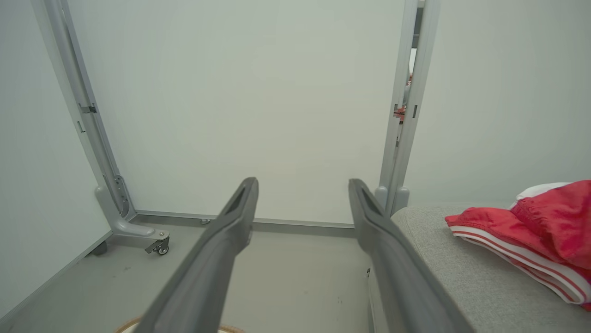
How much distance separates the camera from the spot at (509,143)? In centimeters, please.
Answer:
around 60.6 cm
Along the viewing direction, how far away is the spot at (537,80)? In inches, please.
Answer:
around 21.2 in
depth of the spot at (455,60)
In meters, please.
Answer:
around 0.550 m
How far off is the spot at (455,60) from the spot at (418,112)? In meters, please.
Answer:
around 0.147 m
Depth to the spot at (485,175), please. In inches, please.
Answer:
around 25.6 in
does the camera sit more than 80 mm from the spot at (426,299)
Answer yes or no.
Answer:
no
